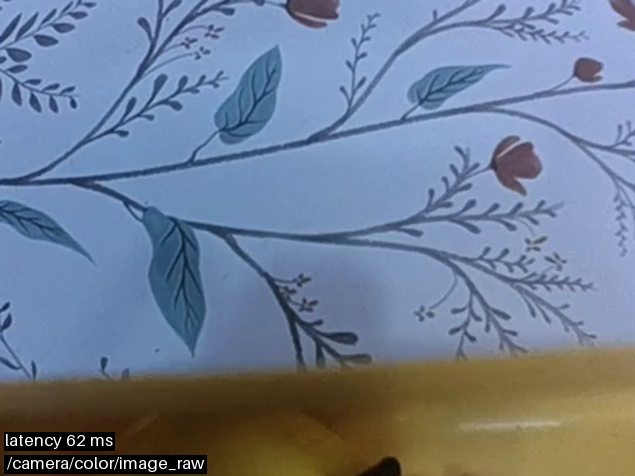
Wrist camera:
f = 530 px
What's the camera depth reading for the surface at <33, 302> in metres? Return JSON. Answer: {"value_m": 0.138}
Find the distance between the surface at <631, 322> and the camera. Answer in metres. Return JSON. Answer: {"value_m": 0.135}
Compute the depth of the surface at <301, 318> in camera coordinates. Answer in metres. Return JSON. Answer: {"value_m": 0.137}
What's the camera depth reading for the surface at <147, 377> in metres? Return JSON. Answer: {"value_m": 0.135}
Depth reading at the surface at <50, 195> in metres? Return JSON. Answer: {"value_m": 0.142}
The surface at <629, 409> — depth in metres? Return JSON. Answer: {"value_m": 0.128}
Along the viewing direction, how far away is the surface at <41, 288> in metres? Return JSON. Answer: {"value_m": 0.139}
